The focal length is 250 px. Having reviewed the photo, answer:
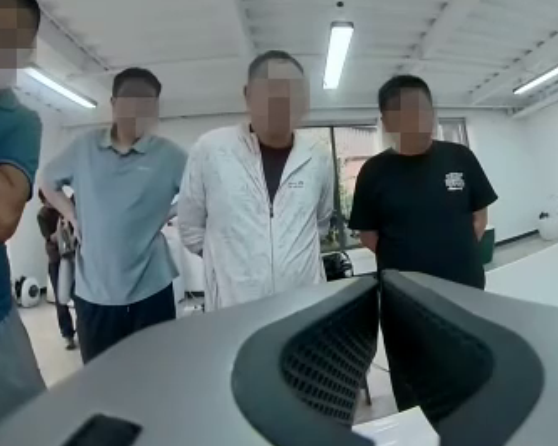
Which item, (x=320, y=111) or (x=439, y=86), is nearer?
(x=439, y=86)

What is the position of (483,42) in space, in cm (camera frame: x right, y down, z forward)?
(209.0, -188.8, 161.5)

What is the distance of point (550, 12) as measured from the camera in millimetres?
871

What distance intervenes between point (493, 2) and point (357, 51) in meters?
1.457

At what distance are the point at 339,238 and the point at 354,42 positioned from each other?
2.984 m

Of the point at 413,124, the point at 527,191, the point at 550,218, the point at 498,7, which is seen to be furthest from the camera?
the point at 527,191

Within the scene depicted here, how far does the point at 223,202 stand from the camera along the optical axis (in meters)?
0.750

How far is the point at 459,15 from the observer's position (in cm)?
118.8

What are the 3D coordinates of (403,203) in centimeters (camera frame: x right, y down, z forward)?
(38.6, -4.9, 73.8)

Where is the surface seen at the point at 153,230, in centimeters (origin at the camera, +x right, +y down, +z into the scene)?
(-53.1, 4.7, 112.5)

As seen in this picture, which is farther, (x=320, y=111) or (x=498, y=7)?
(x=320, y=111)

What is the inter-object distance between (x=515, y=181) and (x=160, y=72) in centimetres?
557.5

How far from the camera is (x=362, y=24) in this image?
1.704m

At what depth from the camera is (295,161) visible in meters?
0.789

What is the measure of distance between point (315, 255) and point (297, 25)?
81.13 inches

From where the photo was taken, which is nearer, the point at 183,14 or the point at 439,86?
the point at 183,14

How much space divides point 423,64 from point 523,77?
179.6cm

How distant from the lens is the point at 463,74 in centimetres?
233.1

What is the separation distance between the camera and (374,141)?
11.693ft

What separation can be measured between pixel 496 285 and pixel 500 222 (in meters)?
3.157

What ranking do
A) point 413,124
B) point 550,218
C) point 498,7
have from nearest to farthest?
point 413,124
point 498,7
point 550,218

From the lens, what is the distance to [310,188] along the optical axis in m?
0.800

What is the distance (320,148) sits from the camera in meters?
0.836
